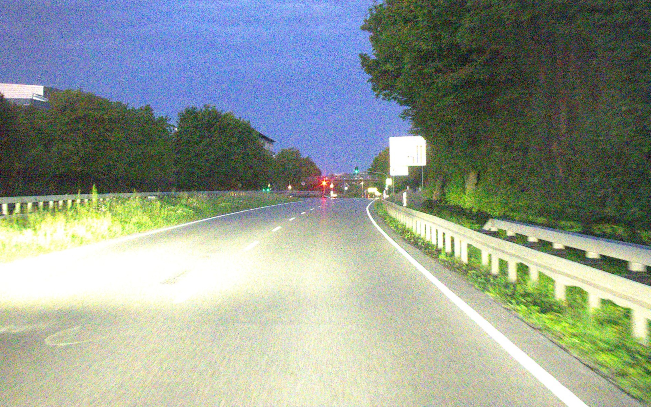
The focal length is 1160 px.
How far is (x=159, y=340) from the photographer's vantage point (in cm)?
1112

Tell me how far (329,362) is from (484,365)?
4.29ft

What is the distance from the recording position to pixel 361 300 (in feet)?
49.3

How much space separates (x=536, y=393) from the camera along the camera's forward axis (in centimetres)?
847

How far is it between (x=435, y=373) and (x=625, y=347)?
2.69 meters

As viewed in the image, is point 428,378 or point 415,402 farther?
point 428,378

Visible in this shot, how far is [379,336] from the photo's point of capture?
1140 cm

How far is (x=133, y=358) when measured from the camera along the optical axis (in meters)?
9.95

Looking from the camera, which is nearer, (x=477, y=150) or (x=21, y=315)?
(x=21, y=315)

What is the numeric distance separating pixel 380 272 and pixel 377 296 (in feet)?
13.2

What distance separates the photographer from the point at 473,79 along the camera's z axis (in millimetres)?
30850

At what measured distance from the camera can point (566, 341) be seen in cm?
1155

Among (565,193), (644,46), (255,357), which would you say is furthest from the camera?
(565,193)

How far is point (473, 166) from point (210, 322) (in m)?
34.1

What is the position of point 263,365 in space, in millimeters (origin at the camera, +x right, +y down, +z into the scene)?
(-494, 1366, 9627)

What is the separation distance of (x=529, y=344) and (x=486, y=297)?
15.0ft

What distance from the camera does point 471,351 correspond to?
1057 cm

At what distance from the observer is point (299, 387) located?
8620 mm

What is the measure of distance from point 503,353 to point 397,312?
3.24 metres

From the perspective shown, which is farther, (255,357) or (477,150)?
(477,150)

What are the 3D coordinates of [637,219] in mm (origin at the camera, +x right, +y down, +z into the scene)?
(5210, 341, 19261)

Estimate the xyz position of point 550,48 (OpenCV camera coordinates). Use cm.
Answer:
(492, -324, 2516)

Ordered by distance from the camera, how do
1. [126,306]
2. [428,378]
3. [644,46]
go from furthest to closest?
[644,46] > [126,306] > [428,378]
